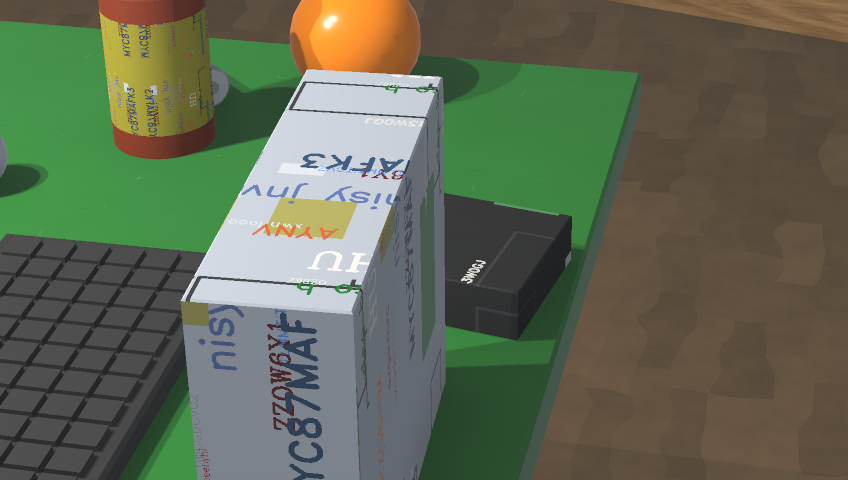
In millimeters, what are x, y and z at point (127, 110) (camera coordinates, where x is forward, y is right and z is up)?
(1035, -174, 76)

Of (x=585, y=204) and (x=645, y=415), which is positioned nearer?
(x=585, y=204)

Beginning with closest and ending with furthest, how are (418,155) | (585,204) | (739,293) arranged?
(418,155) < (585,204) < (739,293)

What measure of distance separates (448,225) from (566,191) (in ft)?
0.377

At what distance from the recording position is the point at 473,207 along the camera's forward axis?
36.62 inches

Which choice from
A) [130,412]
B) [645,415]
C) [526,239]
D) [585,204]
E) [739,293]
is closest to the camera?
[130,412]

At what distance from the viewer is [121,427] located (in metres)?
0.785

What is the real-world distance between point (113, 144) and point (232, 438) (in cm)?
46.9

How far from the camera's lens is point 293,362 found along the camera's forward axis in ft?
1.993

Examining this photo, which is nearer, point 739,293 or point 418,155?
point 418,155

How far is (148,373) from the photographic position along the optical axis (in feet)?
2.698

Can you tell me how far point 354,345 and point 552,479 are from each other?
5.274 ft

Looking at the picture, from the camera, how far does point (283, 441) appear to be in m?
0.625

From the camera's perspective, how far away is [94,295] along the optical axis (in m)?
0.878

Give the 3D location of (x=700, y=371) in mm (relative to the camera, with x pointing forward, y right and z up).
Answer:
(2378, 373, -177)

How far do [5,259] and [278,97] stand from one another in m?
0.262

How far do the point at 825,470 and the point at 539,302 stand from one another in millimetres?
1388

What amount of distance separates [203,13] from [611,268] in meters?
1.653

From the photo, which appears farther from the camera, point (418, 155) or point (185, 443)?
point (185, 443)

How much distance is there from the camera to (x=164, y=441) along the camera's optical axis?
79.9 cm

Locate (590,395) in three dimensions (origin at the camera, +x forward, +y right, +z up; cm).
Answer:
(233.2, 22.0, -20.6)

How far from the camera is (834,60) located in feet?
10.714

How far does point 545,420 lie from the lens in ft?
2.773
